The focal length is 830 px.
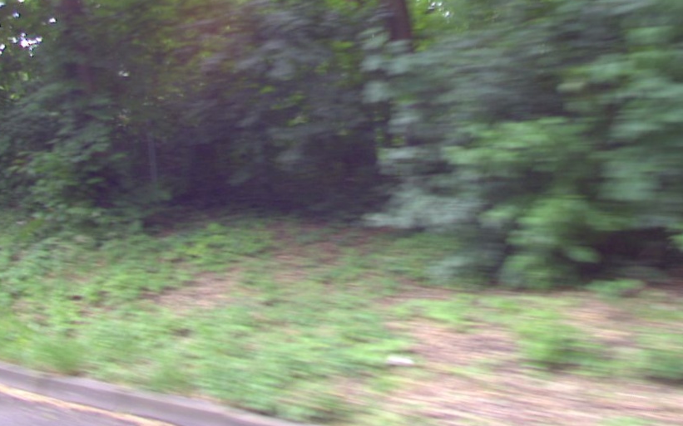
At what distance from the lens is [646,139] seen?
7.11 meters

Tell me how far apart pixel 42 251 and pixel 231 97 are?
396 centimetres

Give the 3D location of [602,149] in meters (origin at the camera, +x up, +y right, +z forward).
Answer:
(0.49, 2.01, 6.77)

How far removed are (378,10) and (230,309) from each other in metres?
4.32

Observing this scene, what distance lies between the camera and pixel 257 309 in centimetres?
726

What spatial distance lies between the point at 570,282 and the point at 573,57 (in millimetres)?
2050

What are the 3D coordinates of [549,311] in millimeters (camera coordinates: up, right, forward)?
(-634, 1354, 5706)

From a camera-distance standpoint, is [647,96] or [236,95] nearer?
[647,96]

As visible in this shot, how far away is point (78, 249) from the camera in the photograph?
33.3 feet

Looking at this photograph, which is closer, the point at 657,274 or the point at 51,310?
the point at 657,274

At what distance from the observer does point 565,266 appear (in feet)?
22.4

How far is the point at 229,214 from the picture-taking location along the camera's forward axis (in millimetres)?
11810

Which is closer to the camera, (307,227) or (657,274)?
(657,274)

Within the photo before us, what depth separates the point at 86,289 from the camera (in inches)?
343

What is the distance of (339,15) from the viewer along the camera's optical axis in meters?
10.6

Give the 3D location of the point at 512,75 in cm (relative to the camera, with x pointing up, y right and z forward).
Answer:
(107, 134, 684)

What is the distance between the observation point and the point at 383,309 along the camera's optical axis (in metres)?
7.04

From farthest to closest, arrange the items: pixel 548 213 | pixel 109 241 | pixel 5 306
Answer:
1. pixel 109 241
2. pixel 5 306
3. pixel 548 213

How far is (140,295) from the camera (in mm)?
8534

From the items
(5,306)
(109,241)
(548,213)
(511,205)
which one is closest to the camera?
(548,213)

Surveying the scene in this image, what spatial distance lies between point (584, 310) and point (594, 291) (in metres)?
0.50

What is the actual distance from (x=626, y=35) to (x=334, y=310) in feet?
11.8

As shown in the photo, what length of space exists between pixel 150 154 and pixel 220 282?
17.8 ft
